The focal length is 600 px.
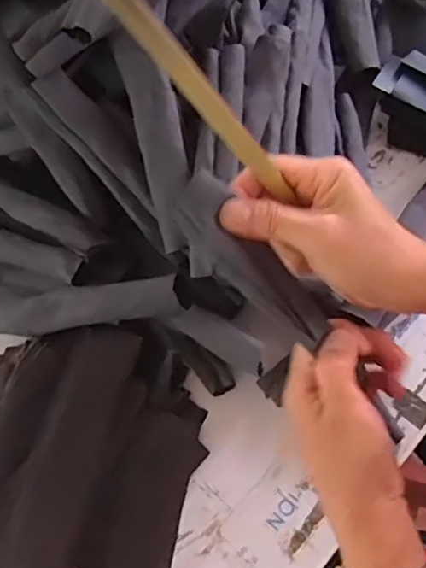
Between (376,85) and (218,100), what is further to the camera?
(376,85)

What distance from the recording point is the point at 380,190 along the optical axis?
0.581 meters

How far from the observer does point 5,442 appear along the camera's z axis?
0.496 meters

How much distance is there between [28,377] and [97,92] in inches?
9.41

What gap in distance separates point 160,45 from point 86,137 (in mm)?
219

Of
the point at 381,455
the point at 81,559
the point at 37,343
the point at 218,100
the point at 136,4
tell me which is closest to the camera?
the point at 136,4

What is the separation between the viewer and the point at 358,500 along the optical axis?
339 millimetres

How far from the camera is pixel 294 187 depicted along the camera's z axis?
0.353 metres

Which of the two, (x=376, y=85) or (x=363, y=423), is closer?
(x=363, y=423)

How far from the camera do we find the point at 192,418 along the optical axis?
51.3 cm

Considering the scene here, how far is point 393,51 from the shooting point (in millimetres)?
587

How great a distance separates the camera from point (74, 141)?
49.6 cm

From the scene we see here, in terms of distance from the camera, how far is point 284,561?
0.476 m

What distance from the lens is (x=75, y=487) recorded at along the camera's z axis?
485 millimetres

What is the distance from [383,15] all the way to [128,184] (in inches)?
12.86

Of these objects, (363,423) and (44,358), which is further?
(44,358)

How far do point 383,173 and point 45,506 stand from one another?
0.425 metres

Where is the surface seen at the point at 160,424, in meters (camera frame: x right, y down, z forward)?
(-0.041, 0.116, 0.506)

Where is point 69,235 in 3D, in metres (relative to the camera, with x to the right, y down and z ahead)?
(-0.122, -0.043, 0.530)

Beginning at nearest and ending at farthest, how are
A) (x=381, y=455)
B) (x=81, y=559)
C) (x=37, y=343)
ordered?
(x=381, y=455), (x=81, y=559), (x=37, y=343)

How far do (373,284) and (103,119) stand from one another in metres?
0.271

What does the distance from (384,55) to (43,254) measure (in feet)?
1.244

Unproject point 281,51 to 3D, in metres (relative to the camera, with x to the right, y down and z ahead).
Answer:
(0.058, -0.195, 0.493)
